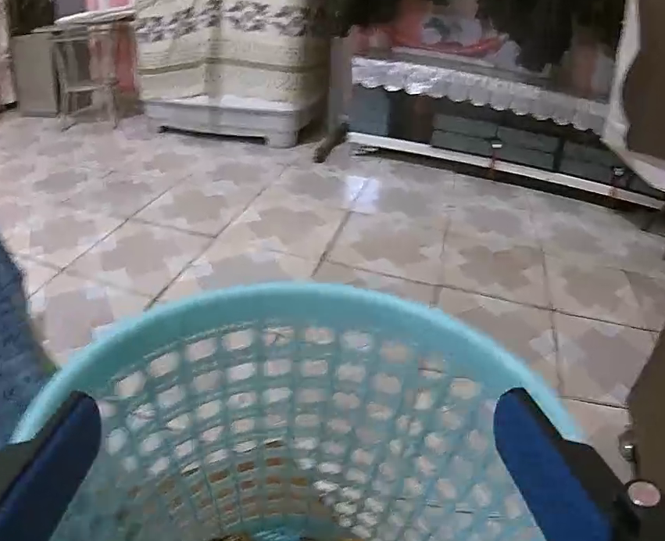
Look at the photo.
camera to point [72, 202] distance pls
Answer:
Maybe 1.418 m.
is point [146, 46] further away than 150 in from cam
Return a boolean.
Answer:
false
